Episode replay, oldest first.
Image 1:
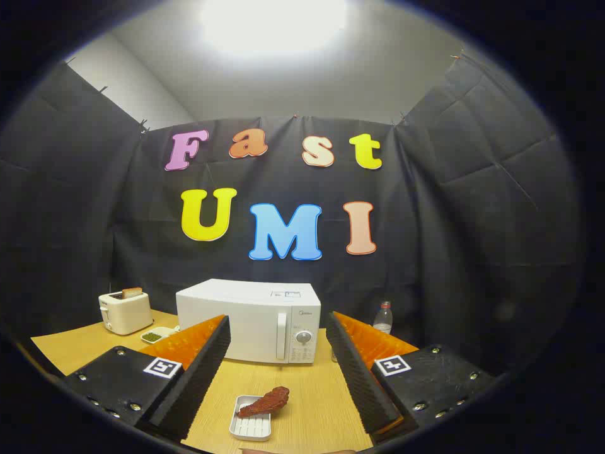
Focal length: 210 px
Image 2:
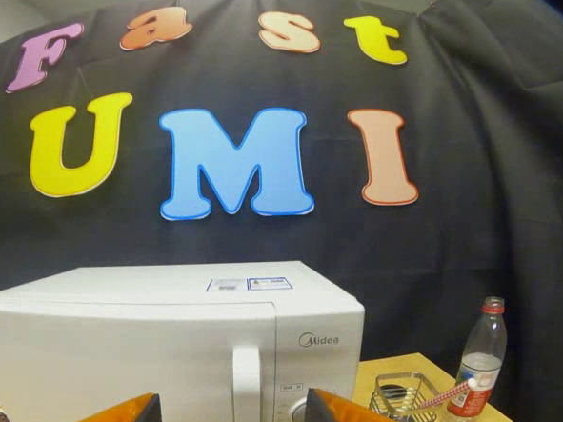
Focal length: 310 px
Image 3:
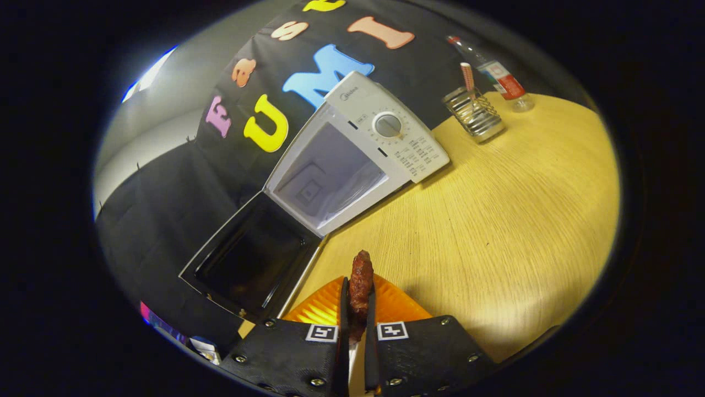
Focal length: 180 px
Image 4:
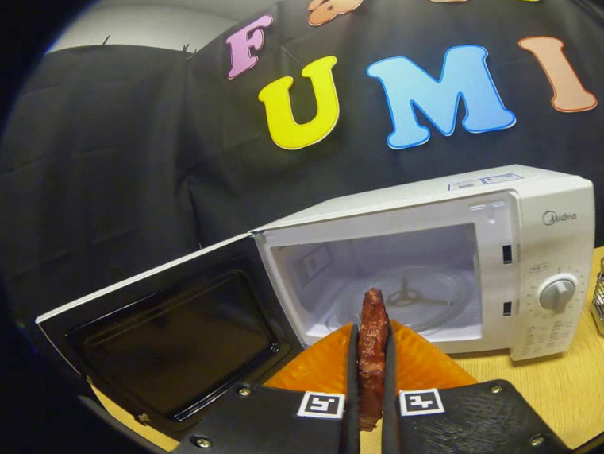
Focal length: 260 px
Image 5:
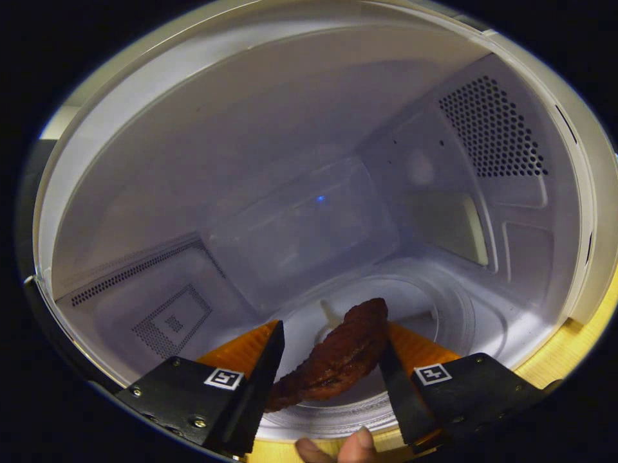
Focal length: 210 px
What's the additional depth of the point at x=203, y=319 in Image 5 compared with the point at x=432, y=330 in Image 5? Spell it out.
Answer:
Three inches
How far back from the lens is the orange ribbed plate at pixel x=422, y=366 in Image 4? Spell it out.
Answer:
Three inches
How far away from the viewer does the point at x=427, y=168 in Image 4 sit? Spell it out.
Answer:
Twenty-two inches
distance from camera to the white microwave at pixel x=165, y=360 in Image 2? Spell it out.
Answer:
Eight inches
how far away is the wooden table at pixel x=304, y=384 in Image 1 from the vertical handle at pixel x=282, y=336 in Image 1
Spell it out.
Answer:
Seven inches
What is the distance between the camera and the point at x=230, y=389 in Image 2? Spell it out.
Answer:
Eight inches
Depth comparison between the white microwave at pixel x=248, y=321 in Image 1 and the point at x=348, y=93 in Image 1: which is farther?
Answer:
The point at x=348, y=93 in Image 1
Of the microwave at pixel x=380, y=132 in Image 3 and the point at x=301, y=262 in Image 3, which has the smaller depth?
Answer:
The microwave at pixel x=380, y=132 in Image 3
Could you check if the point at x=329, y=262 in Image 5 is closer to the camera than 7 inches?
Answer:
Nope
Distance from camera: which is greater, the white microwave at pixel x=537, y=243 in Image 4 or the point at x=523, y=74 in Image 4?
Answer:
The point at x=523, y=74 in Image 4
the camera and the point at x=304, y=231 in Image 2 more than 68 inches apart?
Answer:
Nope
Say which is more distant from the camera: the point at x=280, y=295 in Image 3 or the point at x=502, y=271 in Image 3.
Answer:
The point at x=280, y=295 in Image 3
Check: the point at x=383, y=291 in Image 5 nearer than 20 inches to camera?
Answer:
Yep
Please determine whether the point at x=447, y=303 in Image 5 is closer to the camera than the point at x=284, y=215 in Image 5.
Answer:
Yep
